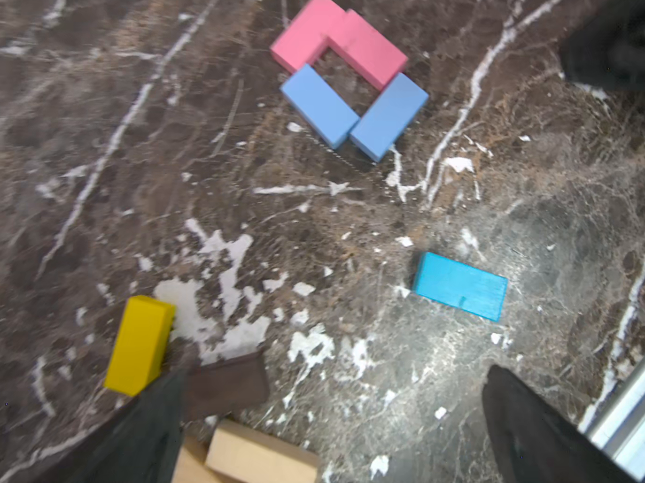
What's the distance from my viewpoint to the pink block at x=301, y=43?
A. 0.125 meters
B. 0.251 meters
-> B
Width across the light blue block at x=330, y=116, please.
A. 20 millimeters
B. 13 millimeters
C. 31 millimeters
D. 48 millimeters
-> C
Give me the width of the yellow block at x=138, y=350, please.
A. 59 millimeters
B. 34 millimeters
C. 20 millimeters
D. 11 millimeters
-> B
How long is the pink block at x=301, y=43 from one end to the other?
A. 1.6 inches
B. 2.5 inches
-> B
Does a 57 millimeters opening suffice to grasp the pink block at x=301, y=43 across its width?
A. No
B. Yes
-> B
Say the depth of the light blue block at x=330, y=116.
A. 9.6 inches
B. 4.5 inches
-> A
